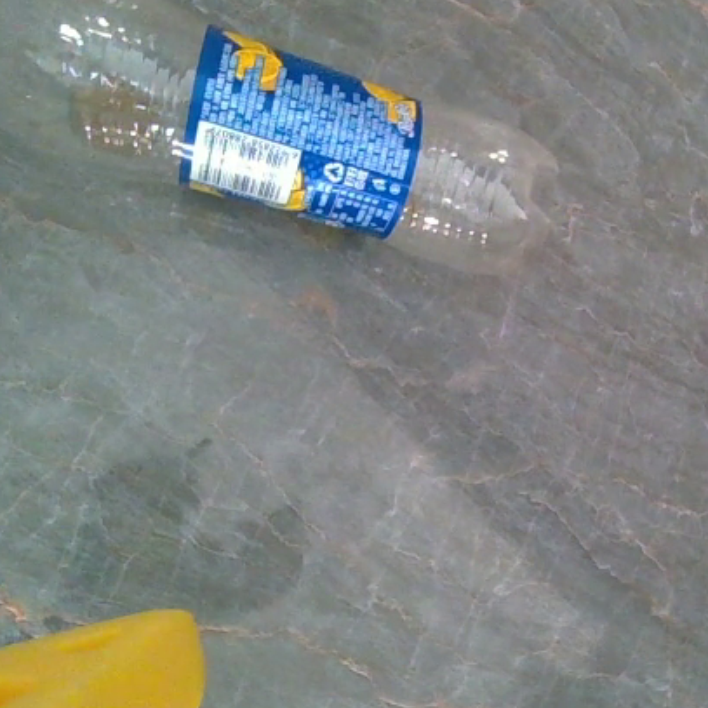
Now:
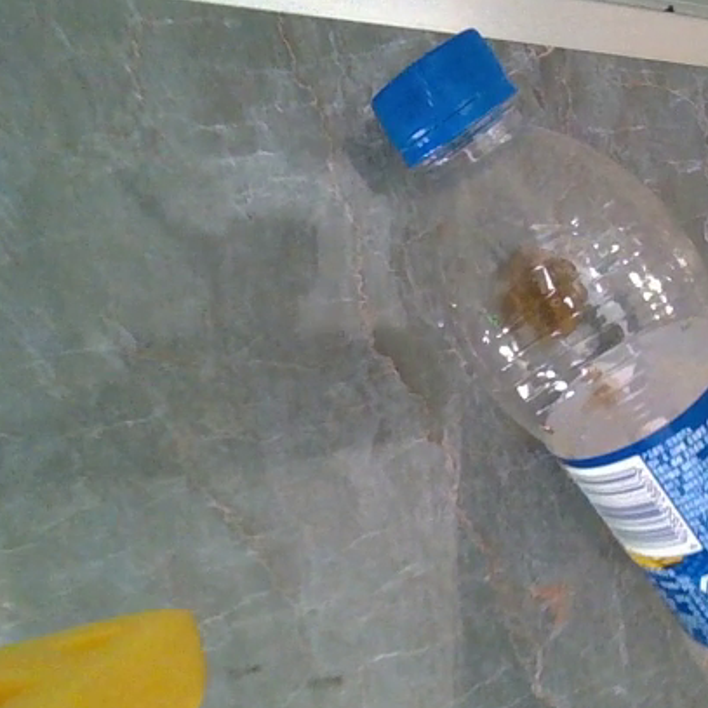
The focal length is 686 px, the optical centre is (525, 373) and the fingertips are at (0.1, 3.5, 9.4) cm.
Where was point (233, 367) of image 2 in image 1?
out of view
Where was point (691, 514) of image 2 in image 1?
[269, 132]
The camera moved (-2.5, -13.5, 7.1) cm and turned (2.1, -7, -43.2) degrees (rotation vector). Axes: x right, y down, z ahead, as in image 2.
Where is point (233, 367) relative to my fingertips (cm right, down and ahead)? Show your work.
In image 1: out of view, so can't triangulate
Estimated depth ≈ 17.9 cm
Right of the camera = (x - centre x) · depth / focal length = (233 - 525) · 17.9 / 686 = -7.6 cm
Down from the camera = (y - centre y) · depth / focal length = (367 - 373) · 17.9 / 686 = -0.2 cm
From the fingertips = (right, down, depth) - fingertips = (-7.6, -0.2, 17.9) - (0.1, 3.5, 9.4) = (-7.7, -3.7, 8.5) cm
If I closed now, would that point be between the fingertips? no
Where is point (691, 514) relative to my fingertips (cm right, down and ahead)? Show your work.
In image 1: (269, 132)
Lens distortion: small
Without the rotation = (269, 132) rotated by (-2.1, 7, 43.2) degrees = (570, 86)
Disparity in y = 86 - 514 = -428 px
Pixels from centre = 86 - 373 = -287 px
Depth = (focal length · move down - pixels from centre · move ahead) / disparity = (686 · (-13.5) - (-287) · 7.1) / (-428) = (-9261 - (-2037.7)) / (-428) = -7223.3 / (-428) = 16.9 cm
Right of the camera = (x - centre x) · depth / focal length = (691 - 525) · 16.9 / 686 = 4.1 cm
Down from the camera = (y - centre y) · depth / focal length = (514 - 373) · 16.9 / 686 = 3.5 cm
From the fingertips = (right, down, depth) - fingertips = (4.1, 3.5, 16.9) - (0.1, 3.5, 9.4) = (4.0, 0.0, 7.5) cm
If I closed now, would that point be between the fingertips? no
